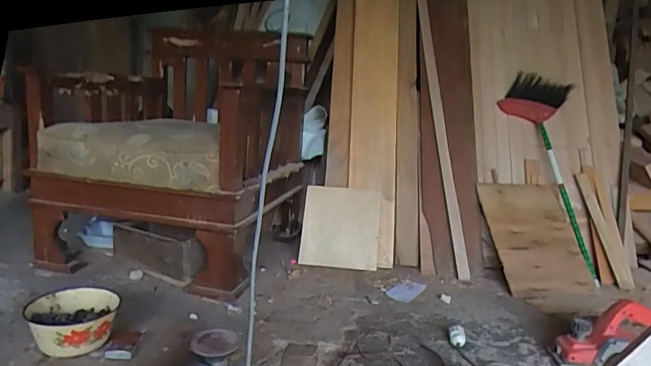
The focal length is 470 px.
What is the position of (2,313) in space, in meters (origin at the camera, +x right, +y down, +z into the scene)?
(-0.763, 0.307, 1.100)

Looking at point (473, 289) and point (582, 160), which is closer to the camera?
point (473, 289)

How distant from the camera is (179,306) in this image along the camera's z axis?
47.66 inches

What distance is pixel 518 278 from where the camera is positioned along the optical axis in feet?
4.775

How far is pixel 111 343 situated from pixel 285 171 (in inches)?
30.45

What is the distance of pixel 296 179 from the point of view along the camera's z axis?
5.439 feet

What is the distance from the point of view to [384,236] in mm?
1545

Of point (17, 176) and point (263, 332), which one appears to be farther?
point (17, 176)

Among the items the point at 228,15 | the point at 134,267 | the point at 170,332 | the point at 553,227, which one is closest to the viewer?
the point at 170,332

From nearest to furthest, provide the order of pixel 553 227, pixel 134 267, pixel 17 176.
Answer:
1. pixel 134 267
2. pixel 553 227
3. pixel 17 176

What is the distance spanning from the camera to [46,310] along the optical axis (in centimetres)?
98.8

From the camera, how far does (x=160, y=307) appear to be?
1202 millimetres

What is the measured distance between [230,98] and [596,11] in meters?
2.234

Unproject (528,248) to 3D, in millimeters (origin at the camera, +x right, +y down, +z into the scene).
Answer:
(673, 216, 1546)

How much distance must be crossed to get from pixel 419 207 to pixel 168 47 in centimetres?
109.8

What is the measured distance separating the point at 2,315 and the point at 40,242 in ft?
1.005

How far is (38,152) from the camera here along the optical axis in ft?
4.148

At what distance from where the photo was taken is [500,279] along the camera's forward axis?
1.518 metres

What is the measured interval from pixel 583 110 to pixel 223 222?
1443 millimetres

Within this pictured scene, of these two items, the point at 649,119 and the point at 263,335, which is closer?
the point at 263,335

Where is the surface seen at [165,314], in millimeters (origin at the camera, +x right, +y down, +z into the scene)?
(-403, 332, 1176)

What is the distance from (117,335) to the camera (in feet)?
3.338

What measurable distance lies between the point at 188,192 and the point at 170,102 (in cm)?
77.5
